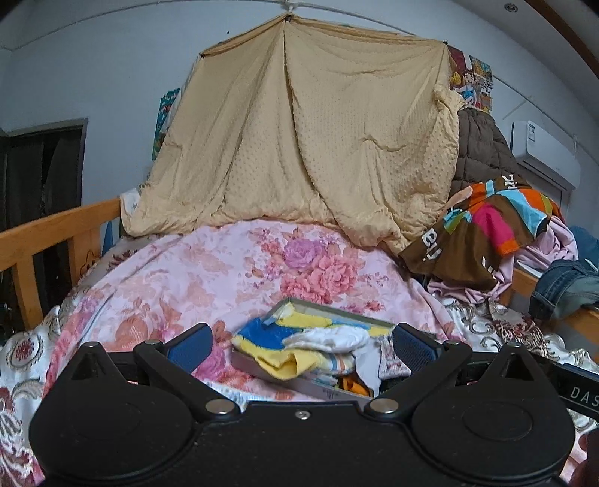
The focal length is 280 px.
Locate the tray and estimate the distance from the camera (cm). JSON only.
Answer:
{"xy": [329, 311], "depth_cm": 62.2}

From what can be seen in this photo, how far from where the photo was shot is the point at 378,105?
109.0 cm

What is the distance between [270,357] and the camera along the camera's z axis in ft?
1.326

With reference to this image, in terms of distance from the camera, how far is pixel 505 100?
1242 mm

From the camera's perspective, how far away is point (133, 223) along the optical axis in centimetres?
67.3

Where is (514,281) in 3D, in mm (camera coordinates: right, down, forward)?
(585, 61, 614)

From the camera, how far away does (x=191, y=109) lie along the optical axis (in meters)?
1.030

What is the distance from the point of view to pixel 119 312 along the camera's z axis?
34.1 centimetres

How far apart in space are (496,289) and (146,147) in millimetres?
1537

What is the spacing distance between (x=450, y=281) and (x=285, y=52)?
1.163m

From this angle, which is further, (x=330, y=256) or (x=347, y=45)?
(x=347, y=45)

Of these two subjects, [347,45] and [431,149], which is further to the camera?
[347,45]

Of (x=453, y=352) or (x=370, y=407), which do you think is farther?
(x=453, y=352)

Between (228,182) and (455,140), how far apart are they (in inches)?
31.98

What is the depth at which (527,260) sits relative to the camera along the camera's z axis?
0.608 meters

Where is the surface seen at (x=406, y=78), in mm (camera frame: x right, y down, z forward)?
(502, -877, 1090)

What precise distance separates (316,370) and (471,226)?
2.018ft

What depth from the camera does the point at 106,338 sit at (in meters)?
0.291
